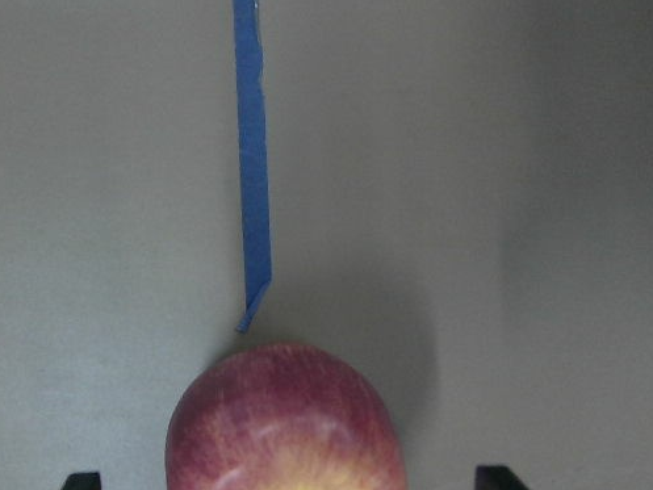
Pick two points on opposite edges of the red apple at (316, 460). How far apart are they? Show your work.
Real size ≈ 7.1 cm
Opposite edges: (166, 460), (401, 460)
Apparent size = 401 - 166 = 235 px
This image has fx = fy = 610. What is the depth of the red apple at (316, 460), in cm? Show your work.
Distance = focal length * real size / apparent size = 610 * 7.1 / 235 = 18.4 cm
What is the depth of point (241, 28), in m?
0.214
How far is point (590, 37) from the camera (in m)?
0.208
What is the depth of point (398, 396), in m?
0.223
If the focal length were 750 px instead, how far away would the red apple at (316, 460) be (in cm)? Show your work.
Distance = focal length * real size / apparent size = 750 * 7.1 / 235 = 22.7 cm
